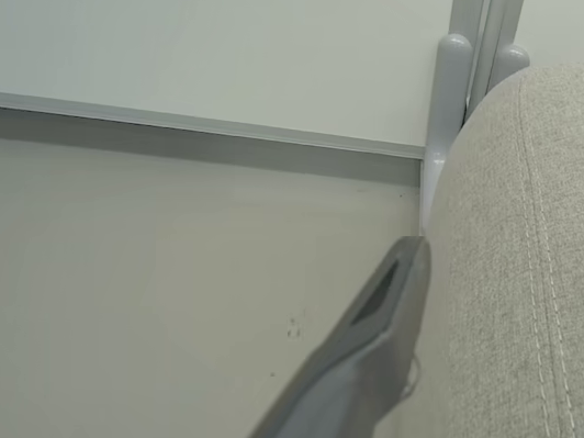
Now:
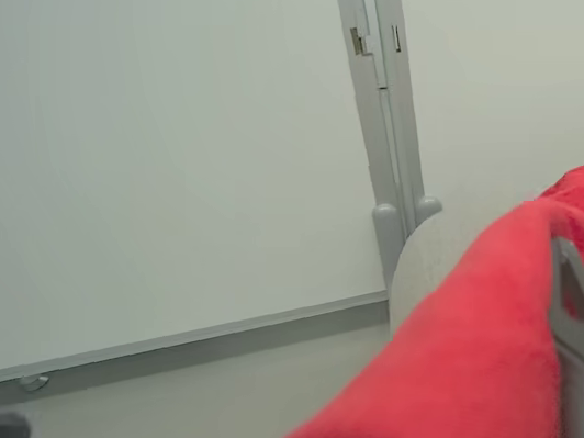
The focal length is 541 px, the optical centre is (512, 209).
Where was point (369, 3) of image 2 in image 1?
out of view
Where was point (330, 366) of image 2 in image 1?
[334, 218]
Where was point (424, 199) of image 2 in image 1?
[510, 47]
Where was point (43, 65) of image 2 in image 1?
out of view
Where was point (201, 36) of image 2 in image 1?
out of view
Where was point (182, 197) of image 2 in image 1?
out of view
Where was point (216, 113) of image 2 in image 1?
out of view
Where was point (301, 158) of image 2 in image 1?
out of view
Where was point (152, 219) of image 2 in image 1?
out of view
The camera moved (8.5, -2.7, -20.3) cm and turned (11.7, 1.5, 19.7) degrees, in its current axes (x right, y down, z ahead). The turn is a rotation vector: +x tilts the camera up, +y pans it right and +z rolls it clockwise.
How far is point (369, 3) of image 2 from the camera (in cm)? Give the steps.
Match in image 1: out of view, so can't triangulate
Depth ≈ 73.4 cm
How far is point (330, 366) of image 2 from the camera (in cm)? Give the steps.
Match in image 1: (334, 218)
Lens distortion: small
With the camera's turn undone = (334, 218) rotated by (-11.7, -1.5, -19.7) degrees = (345, 394)
Shift in y = 394 - 366 = 28 px
Pixels from centre = 394 - 209 = 185 px
Depth = (focal length · move down - pixels from centre · move ahead) / shift = (541 · (-2.7) - 185 · (-20.3)) / 28 = (-1460.7 - (-3755.5)) / 28 = 2294.8 / 28 = 82.0 cm
